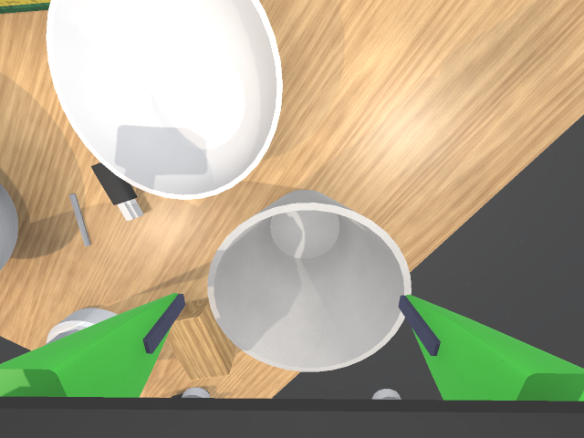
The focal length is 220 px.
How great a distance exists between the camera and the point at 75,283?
0.217 meters

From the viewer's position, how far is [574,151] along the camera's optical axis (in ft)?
3.351

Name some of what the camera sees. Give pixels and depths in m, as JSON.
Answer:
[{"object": "bowl", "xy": [168, 88], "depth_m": 0.153}, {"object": "plug", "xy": [118, 192], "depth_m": 0.170}, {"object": "cup", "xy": [308, 285], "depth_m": 0.164}, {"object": "block", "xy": [201, 342], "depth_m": 0.200}]

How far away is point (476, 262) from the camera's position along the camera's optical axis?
1.230m

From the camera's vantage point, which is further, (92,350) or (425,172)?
(425,172)

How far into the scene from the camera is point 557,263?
3.971 feet

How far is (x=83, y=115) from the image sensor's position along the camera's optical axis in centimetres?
13.0

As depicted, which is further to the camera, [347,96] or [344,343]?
[347,96]

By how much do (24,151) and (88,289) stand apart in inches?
5.24

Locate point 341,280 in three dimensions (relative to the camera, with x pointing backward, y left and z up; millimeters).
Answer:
(-153, -35, -43)

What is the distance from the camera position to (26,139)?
0.172 m

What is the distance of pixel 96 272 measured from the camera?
212mm

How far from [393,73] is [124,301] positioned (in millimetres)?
311

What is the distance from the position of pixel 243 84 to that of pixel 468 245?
1475mm

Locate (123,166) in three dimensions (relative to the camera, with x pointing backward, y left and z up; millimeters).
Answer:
(-139, 107, 33)

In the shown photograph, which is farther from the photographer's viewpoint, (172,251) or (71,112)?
(172,251)

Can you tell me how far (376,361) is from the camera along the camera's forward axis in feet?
4.957

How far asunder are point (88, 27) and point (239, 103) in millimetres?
86
